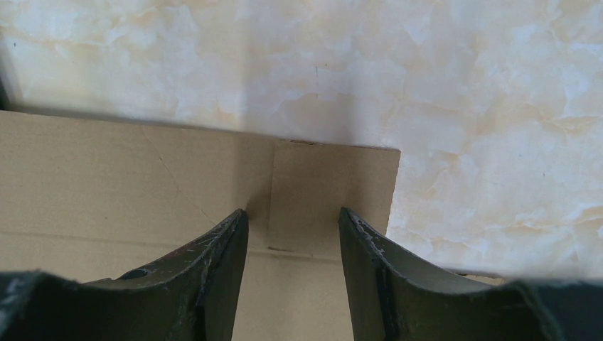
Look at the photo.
how far from the cardboard at (118, 188) are the gripper tips right now
About 8.8 cm.

